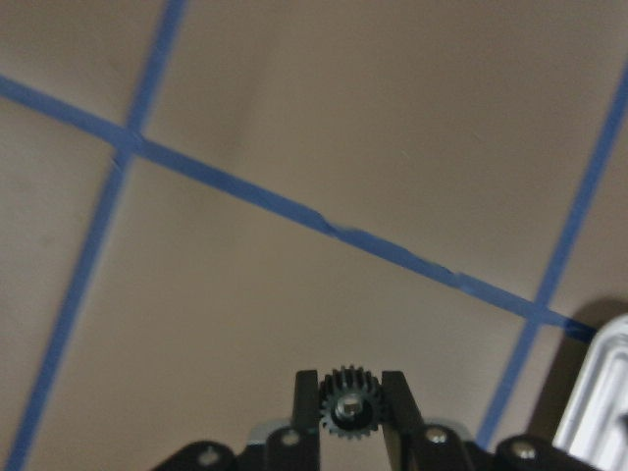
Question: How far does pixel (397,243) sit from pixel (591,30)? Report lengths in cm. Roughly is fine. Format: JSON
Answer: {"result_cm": 16}

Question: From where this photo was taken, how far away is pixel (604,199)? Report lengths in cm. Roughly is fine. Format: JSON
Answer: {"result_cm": 26}

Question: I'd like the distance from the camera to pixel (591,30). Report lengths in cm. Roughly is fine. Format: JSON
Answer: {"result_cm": 25}

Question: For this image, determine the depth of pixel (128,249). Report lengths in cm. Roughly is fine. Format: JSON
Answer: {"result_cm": 25}

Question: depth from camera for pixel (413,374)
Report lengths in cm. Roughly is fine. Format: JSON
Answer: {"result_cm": 26}

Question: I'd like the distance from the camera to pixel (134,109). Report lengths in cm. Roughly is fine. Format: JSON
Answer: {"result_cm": 24}

